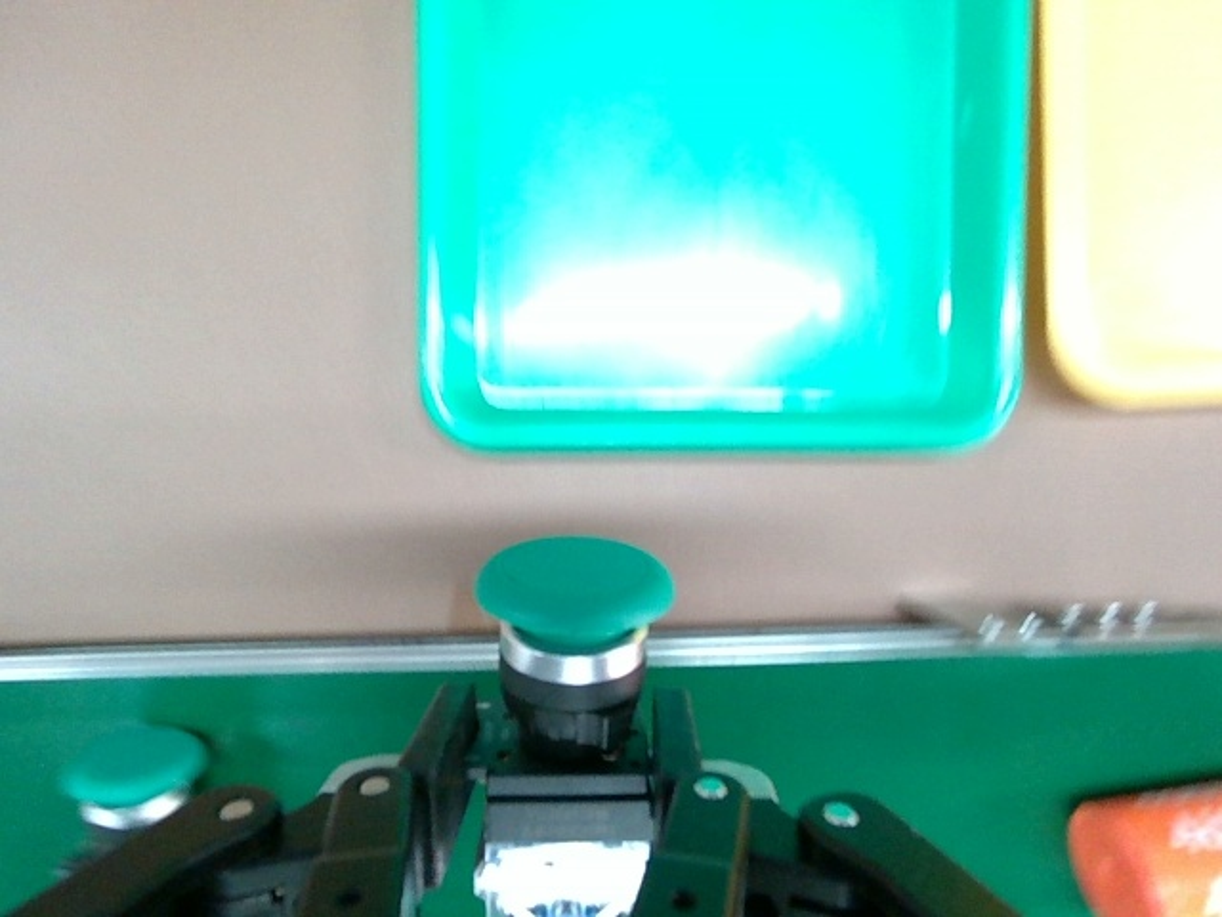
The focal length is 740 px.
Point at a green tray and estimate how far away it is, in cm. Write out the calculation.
Pixel: (571, 153)
Endpoints: (419, 226), (1022, 226)
Apparent size = 1022 − 419 = 603 px
Physical size ≈ 25.0 cm
Distance = focal length × physical size / apparent size = 740 × 25.0 / 603 = 30.7 cm
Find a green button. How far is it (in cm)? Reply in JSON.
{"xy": [571, 631], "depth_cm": 13.5}
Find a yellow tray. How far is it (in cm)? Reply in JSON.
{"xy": [1138, 191], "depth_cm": 32.9}
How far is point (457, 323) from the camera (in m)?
0.314
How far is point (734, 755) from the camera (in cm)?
27.0
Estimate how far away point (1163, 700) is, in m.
0.273
